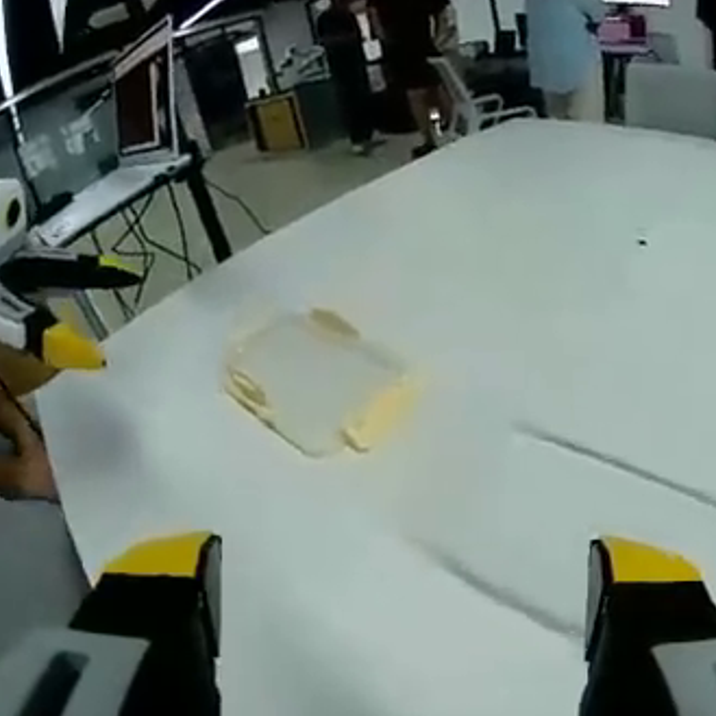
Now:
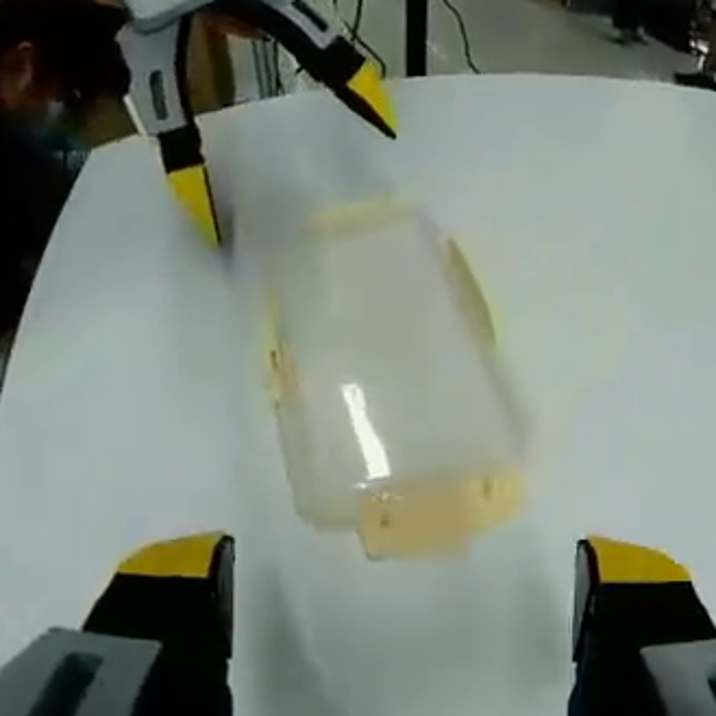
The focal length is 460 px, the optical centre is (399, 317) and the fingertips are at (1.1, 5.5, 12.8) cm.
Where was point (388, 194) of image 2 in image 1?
[266, 317]
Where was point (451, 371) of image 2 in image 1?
[347, 362]
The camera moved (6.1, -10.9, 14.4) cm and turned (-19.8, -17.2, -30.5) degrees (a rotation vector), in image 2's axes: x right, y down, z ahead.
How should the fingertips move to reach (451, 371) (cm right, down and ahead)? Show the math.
Match in image 1: (347, 362)
Lens distortion: small
Without the rotation = (347, 362) rotated by (19.8, 17.2, 30.5) degrees = (509, 210)
Disparity in y = 210 - 371 = -161 px
Pixels from centre = 210 - 317 = -107 px
Depth = (focal length * move down - pixels from centre * move ahead) / disparity = (460 * (-10.9) - (-107) * 14.4) / (-161) = (-5014 - (-1540.8)) / (-161) = -3473.2 / (-161) = 21.6 cm
Right of the camera = (x - centre x) * depth / focal length = (451 - 399) * 21.6 / 460 = 2.4 cm
Down from the camera = (y - centre y) * depth / focal length = (371 - 317) * 21.6 / 460 = 2.5 cm
Offset = (right, down, depth) - fingertips = (2.4, 2.5, 21.6) - (1.1, 5.5, 12.8) = (1.3, -3.0, 8.8) cm
Is that point where the fingertips would close? no
